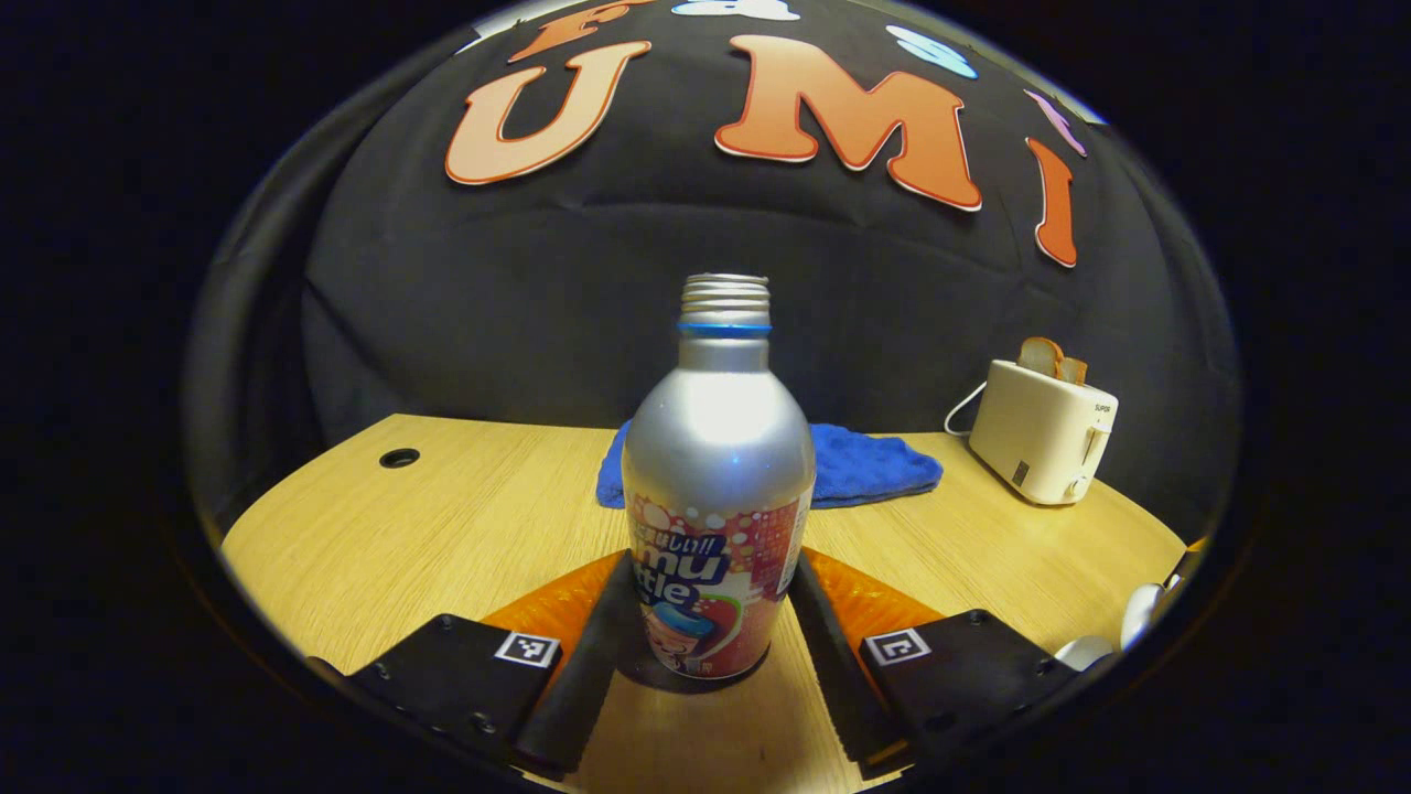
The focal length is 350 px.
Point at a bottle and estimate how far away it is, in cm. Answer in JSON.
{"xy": [718, 448], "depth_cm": 9.0}
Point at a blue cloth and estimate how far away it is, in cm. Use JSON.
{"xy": [874, 470], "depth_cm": 30.9}
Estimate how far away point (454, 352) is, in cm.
36.0
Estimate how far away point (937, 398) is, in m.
0.456
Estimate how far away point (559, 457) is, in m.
0.354
